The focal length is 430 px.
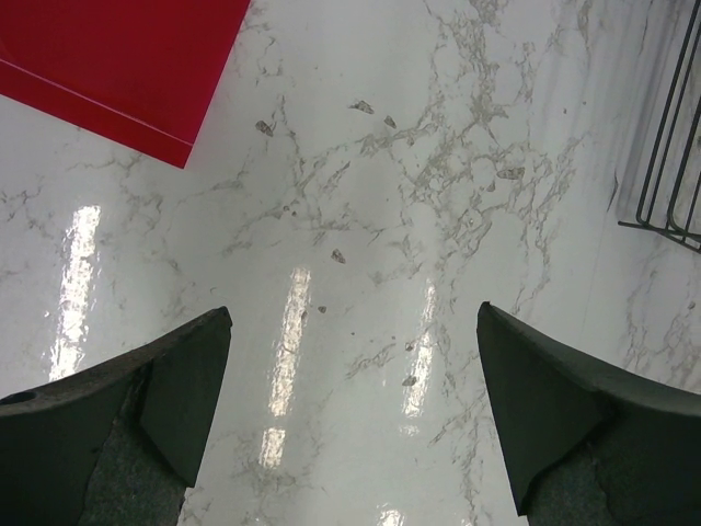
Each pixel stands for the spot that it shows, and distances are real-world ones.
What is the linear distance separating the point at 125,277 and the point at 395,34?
21.0 centimetres

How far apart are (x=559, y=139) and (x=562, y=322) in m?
0.148

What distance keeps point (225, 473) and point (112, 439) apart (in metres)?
0.197

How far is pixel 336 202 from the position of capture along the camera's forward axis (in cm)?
26.0

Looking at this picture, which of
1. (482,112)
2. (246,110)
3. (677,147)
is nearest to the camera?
(246,110)

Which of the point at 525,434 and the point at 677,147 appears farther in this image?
the point at 677,147

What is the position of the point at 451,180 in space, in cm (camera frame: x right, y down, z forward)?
(6.5, -5.8, 29.3)

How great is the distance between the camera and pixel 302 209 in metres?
0.251

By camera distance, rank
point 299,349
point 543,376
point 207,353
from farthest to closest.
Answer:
1. point 299,349
2. point 207,353
3. point 543,376

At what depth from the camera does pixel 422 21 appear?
0.882 feet

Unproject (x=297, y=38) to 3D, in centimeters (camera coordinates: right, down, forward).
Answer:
(-3.3, -12.6, 23.8)

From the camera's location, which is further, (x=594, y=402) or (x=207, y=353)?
(x=207, y=353)

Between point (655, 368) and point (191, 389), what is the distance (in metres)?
0.466

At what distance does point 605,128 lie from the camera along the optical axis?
35.1 centimetres

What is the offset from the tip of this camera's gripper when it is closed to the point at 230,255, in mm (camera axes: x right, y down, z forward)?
(-68, -23, 88)

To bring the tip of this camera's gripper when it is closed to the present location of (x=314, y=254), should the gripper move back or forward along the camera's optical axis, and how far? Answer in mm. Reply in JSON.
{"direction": "forward", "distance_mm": 109}

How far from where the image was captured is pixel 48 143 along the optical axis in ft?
0.644

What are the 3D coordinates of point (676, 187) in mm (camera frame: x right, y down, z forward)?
(300, -72, 397)

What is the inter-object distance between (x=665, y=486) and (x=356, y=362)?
225mm

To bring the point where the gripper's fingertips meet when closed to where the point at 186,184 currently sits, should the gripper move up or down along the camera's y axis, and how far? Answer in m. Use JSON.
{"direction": "up", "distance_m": 0.060}

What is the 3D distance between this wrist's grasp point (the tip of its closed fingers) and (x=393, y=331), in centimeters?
14.4

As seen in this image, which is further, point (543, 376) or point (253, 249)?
point (253, 249)

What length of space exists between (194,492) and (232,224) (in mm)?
156

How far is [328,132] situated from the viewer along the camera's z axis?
0.826 feet

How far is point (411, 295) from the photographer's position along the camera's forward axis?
290 millimetres

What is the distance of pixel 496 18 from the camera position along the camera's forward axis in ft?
0.958

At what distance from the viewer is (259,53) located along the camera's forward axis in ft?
0.755
